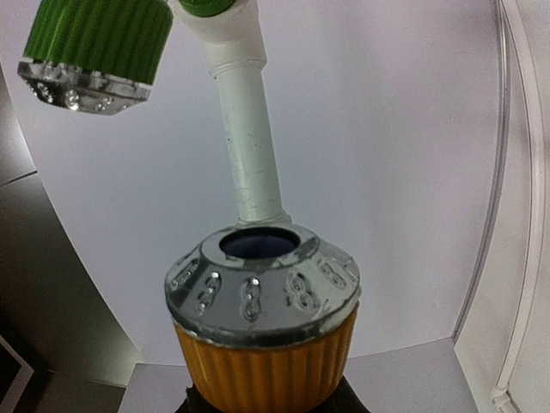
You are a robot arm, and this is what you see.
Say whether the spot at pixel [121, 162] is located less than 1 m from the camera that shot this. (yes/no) yes
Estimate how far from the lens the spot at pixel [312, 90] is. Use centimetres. 42.3 cm
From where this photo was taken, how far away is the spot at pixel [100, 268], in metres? 0.636 m
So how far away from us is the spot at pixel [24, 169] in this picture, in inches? 21.8 in
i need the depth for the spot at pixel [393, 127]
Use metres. 0.442 m
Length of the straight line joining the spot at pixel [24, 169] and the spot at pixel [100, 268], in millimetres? 318 mm
